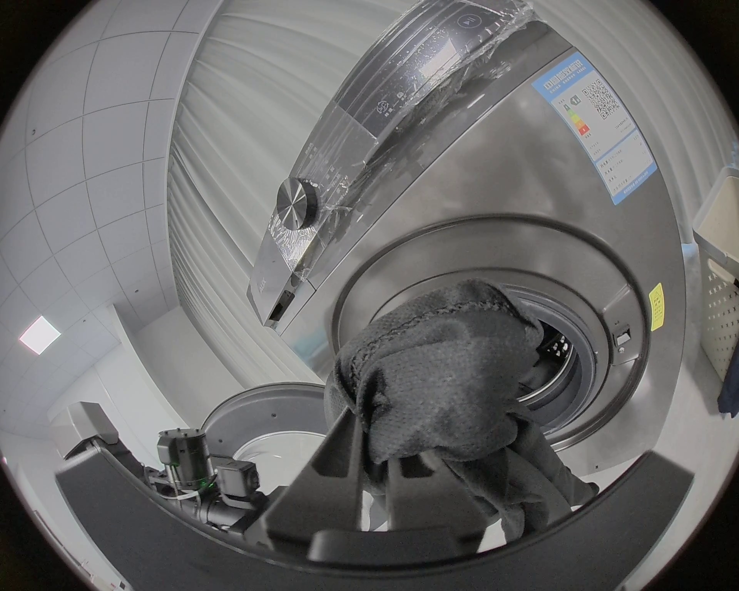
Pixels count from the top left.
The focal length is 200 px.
Measured in 3D, the distance from pixel (214, 357) to pixel (367, 145) is 430.8 cm.
Pixel (453, 220) lies at a distance from pixel (442, 115) of about 8.4 cm.
Pixel (226, 383) appears at a camera distance of 294.7 cm.
Between pixel (313, 401) and pixel (226, 383), the distance is 387.8 cm.
The depth of pixel (506, 241) is 14.6 cm.
By my estimate, pixel (442, 115) is 11.3 cm from the camera.
Measured from the camera, the farther of pixel (453, 220) and pixel (214, 357) is pixel (214, 357).
